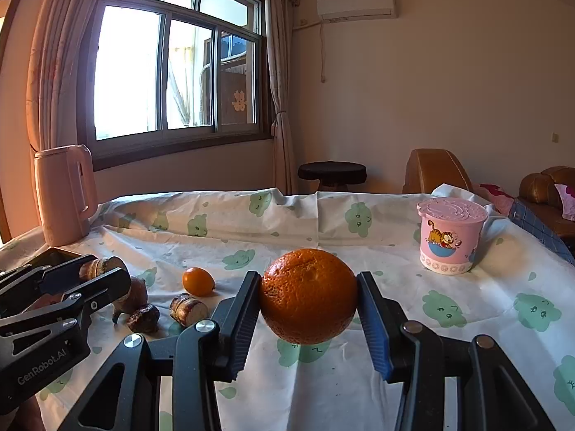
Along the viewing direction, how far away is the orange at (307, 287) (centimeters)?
Looks like 9.9 cm.

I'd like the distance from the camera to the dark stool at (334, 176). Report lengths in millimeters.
Maybe 2042 mm.

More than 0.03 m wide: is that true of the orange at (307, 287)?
yes

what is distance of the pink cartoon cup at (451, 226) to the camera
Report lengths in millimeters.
Estimated at 274 mm.

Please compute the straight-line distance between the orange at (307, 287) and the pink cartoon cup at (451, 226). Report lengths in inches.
Close to 9.8 in.

